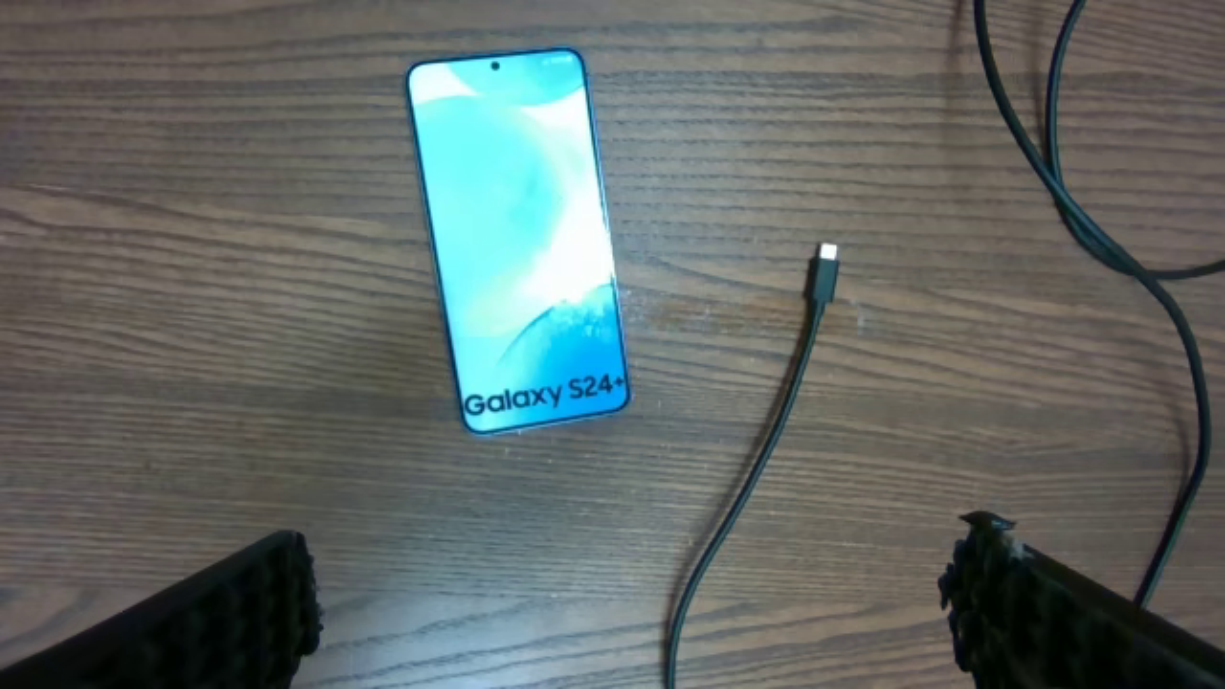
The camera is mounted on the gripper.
Operator: What's the phone's width, in mm? Number only.
Robot: 73
Operator: What would a ruler say the phone is, lengthwise, in mm? Number only.
Robot: 155
